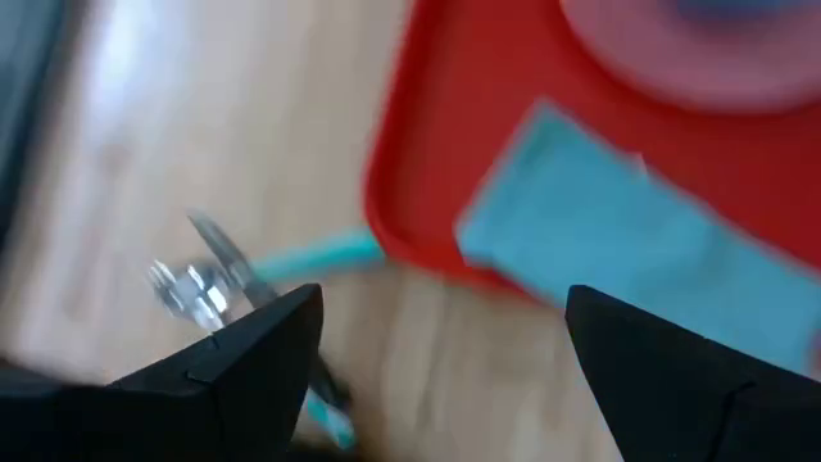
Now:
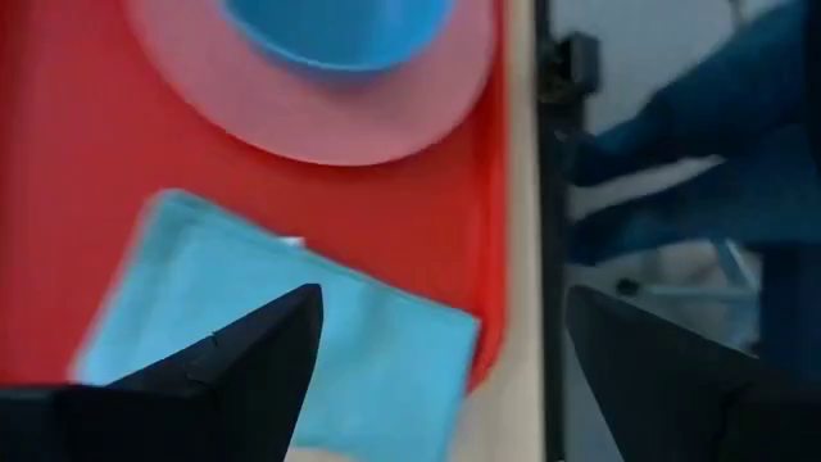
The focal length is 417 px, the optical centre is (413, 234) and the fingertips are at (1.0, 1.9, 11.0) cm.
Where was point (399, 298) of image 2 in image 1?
[743, 247]
